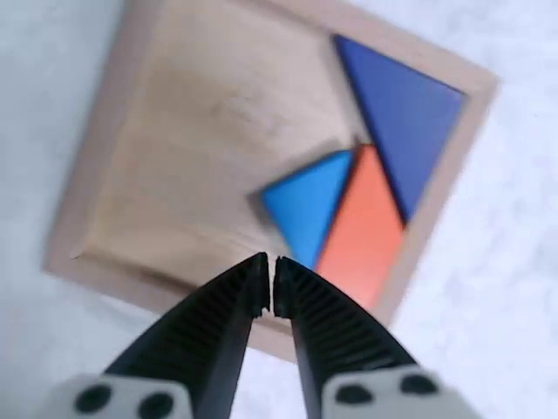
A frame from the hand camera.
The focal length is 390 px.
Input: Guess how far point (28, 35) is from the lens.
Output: about 124 millimeters
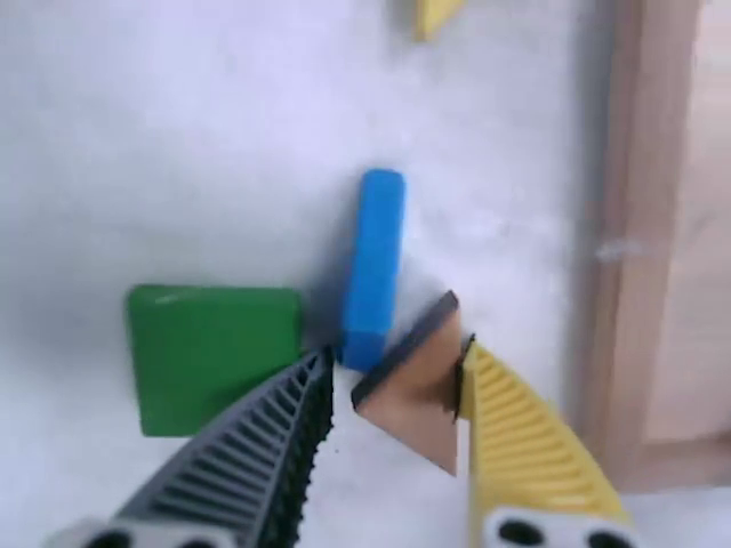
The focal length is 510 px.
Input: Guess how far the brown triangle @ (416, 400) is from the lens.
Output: about 112 millimeters
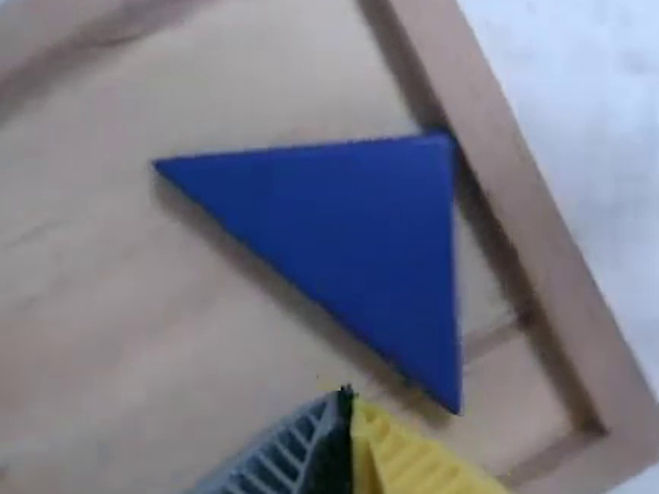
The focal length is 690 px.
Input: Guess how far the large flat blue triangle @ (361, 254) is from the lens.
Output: about 117 millimeters
